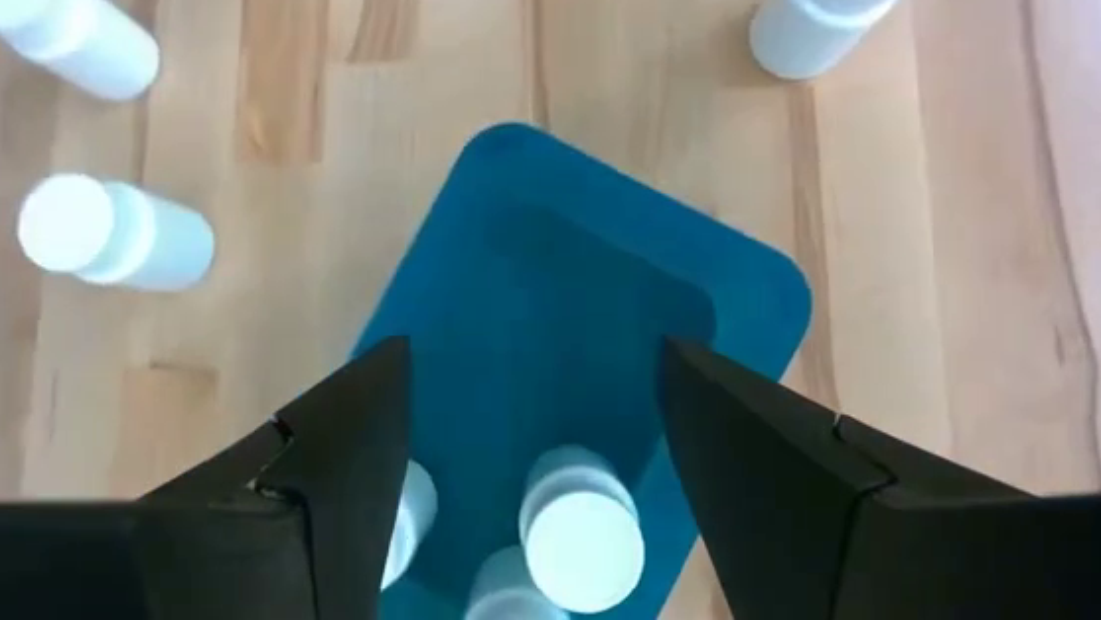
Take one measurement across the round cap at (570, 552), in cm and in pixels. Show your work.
Actual size ≈ 3.4 cm
Edges: (525, 552), (644, 552)
Size in pixels = 644 - 525 = 119 px
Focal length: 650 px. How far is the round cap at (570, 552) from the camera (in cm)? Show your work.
Distance = focal length * actual size / size in pixels = 650 * 3.4 / 119 = 18.6 cm
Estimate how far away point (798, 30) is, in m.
0.248
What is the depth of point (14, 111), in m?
0.311
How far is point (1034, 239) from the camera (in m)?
0.263
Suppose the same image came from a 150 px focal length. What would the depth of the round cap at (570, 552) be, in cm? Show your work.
Distance = focal length * actual size / size in pixels = 150 * 3.4 / 119 = 4.3 cm
